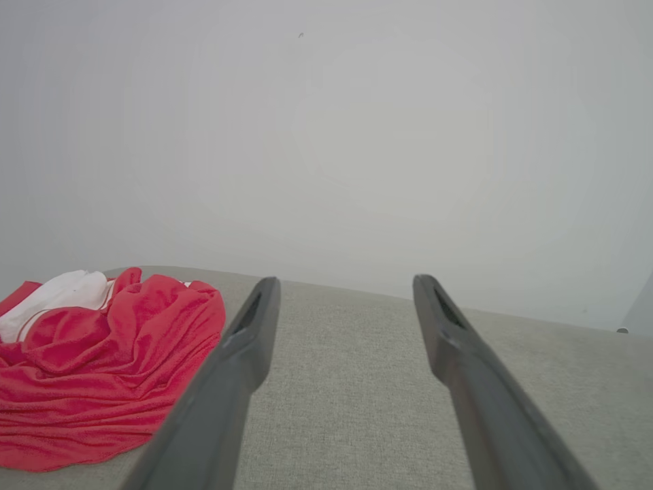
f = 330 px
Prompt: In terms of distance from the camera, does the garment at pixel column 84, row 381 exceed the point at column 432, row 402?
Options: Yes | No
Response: No

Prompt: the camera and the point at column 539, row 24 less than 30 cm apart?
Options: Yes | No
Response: No

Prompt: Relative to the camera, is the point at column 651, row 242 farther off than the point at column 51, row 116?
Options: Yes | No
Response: Yes

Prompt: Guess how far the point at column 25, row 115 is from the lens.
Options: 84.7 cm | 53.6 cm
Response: 53.6 cm

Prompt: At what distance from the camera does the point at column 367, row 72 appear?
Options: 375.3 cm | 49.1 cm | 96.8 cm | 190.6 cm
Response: 49.1 cm

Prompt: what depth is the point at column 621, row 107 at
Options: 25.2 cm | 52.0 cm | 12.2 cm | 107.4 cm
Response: 52.0 cm

